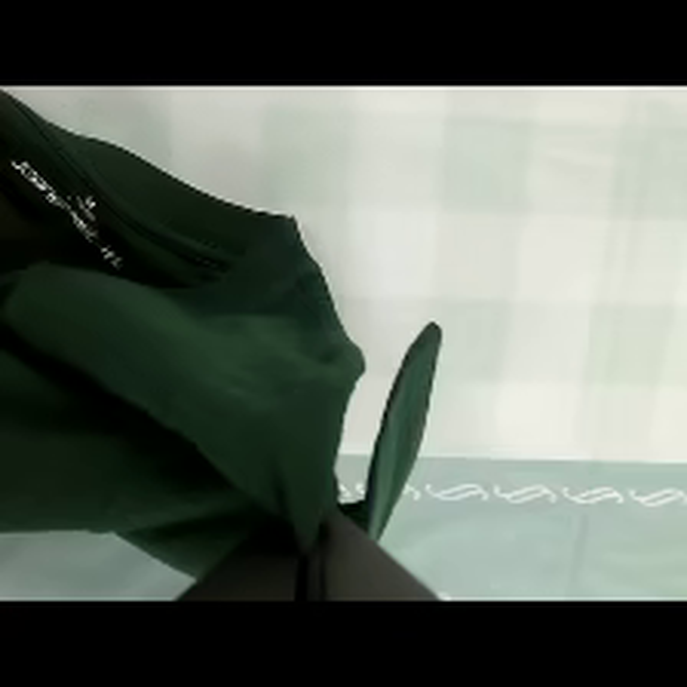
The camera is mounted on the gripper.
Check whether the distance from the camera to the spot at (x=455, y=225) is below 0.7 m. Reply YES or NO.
YES
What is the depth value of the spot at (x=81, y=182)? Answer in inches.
11.4
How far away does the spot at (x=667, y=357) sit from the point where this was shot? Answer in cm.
35.3
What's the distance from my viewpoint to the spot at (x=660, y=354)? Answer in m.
0.352
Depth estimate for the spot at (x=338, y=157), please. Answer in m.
0.318
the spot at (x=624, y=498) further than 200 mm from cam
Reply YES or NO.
YES
